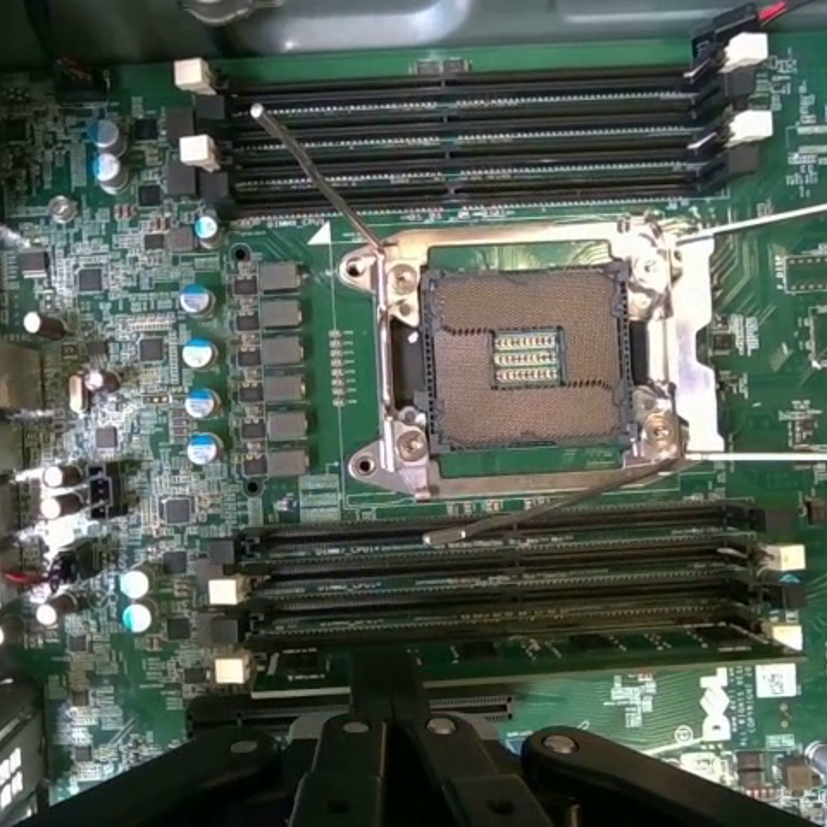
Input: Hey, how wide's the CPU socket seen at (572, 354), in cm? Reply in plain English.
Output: In reality, the CPU socket seen at (572, 354) is 8.7 cm wide.
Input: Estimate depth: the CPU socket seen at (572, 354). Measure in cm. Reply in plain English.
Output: From where the picture was taken, the CPU socket seen at (572, 354) is about 19.2 cm away.
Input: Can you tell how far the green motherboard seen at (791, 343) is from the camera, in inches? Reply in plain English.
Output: Looking through the camera, the green motherboard seen at (791, 343) is about 7.7 in away.
